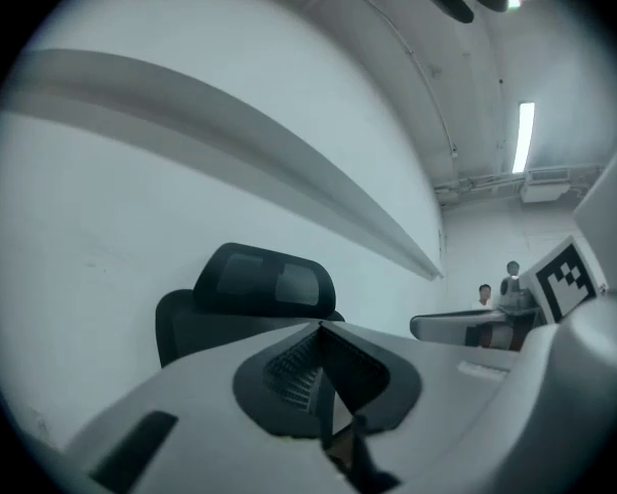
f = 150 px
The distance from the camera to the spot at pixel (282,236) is 55.4 centimetres.
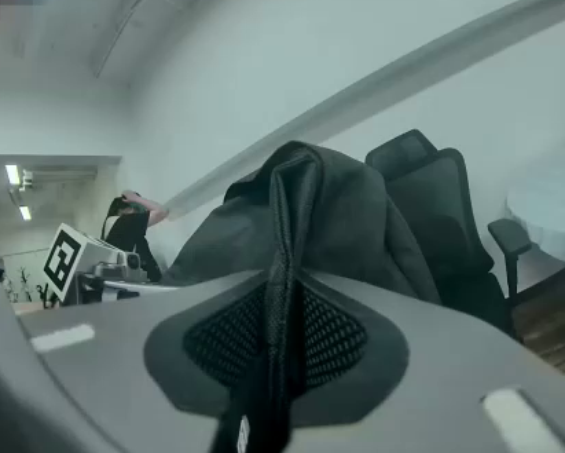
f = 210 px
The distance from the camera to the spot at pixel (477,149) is 76.4 centimetres.
